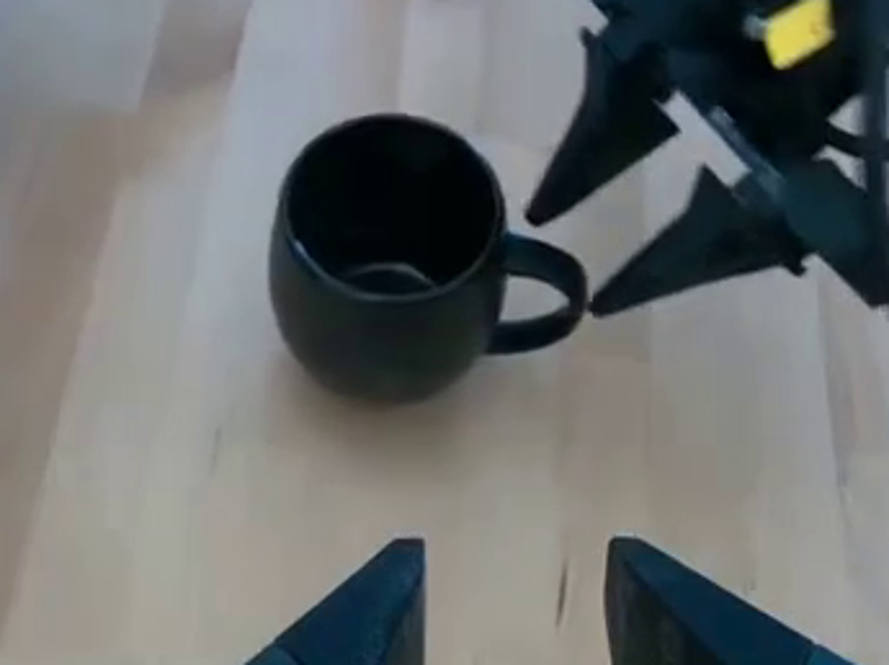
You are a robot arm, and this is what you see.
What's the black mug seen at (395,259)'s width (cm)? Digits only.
10.6
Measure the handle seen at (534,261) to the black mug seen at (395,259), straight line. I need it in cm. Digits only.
7.2
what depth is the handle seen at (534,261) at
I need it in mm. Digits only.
344
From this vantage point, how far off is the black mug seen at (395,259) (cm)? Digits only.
38.4
